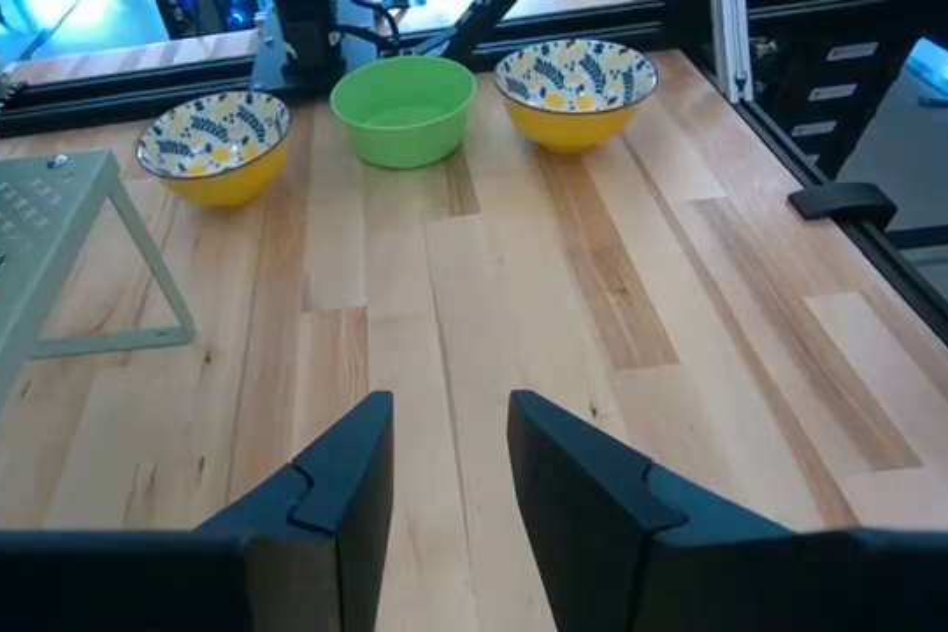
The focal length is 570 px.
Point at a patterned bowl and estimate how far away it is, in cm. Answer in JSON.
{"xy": [213, 150], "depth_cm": 48.6}
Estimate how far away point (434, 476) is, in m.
0.293
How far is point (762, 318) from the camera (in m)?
0.336
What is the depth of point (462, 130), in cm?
46.7
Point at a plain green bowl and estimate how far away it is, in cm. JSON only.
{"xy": [404, 97], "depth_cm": 50.7}
